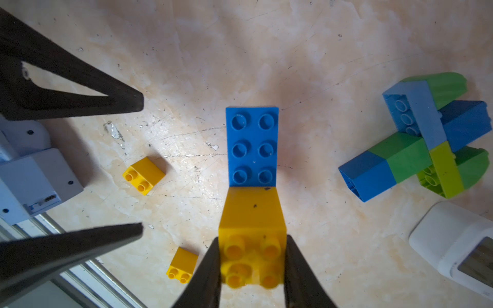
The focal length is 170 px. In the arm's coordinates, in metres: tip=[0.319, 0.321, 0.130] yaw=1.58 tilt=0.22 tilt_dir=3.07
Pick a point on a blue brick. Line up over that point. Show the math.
Blue brick: pixel (252, 124)
Where the gripper would land: (249, 249)
Error right in the image ≈ 0.002 m
Error up in the image ≈ 0.061 m
Image right, in the arm's axes = (cos(yaw), sin(yaw)) = (cos(1.58), sin(1.58)) = (-0.009, 1.000)
Image up, in the arm's axes = (-sin(yaw), cos(yaw)) = (-1.000, -0.009)
Move = error right × image right + error up × image up = 0.002 × (-0.009, 1.000) + 0.061 × (-1.000, -0.009) = (-0.061, 0.001) m
Target = tip + move = (0.319, 0.321) + (-0.061, 0.001) = (0.258, 0.322) m
Distance to move = √((-0.061)² + 0.001²) = 0.061 m
Lined up to begin with (within 0.02 m)? 0.061 ≥ 0.02, so no
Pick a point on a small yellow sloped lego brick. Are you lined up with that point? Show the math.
Small yellow sloped lego brick: pixel (180, 271)
Where the gripper would land: (249, 249)
Error right in the image ≈ -0.087 m
Error up in the image ≈ -0.122 m
Image right, in the arm's axes = (cos(yaw), sin(yaw)) = (cos(1.58), sin(1.58)) = (-0.009, 1.000)
Image up, in the arm's axes = (-sin(yaw), cos(yaw)) = (-1.000, -0.009)
Move = error right × image right + error up × image up = -0.087 × (-0.009, 1.000) + (-0.122) × (-1.000, -0.009) = (0.123, -0.086) m
Target = tip + move = (0.319, 0.321) + (0.123, -0.086) = (0.442, 0.235) m
Distance to move = √(0.123² + (-0.086)²) = 0.150 m
Lined up (within 0.02 m)? 0.150 ≥ 0.02, so no
